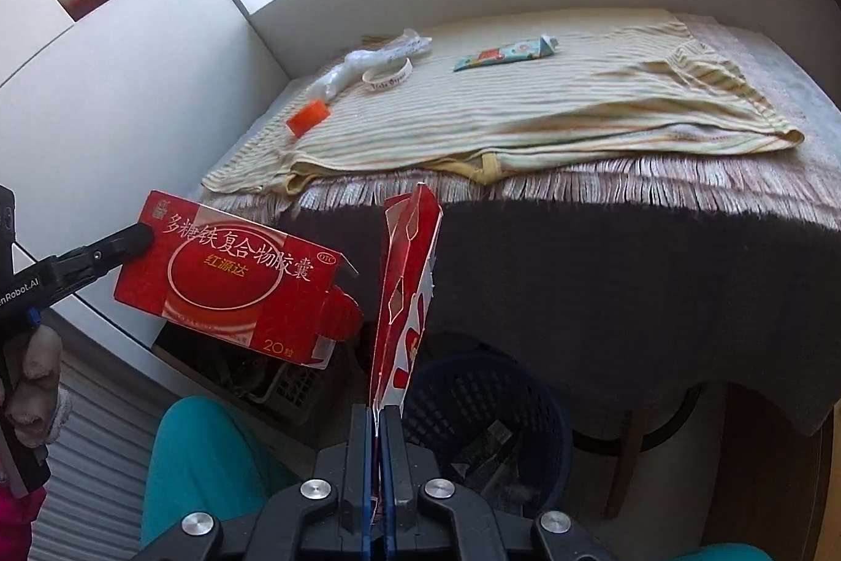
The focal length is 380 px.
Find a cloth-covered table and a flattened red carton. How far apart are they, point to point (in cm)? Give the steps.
Cloth-covered table: pixel (639, 245), depth ≈ 16.7 cm
Flattened red carton: pixel (406, 306), depth ≈ 13.3 cm
Gap in the image plane ≈ 14.1 cm
Depth gap = 16.7 - 13.3 = 3.4 cm
Total distance = sqrt(gap in the image plane^2 + depth gap^2) = sqrt(14.1^2 + 3.4^2) = 14.5 cm
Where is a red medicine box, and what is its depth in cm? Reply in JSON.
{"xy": [235, 282], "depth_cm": 22.1}
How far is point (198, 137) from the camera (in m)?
0.587
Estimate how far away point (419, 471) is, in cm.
8.6
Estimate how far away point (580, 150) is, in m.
0.176
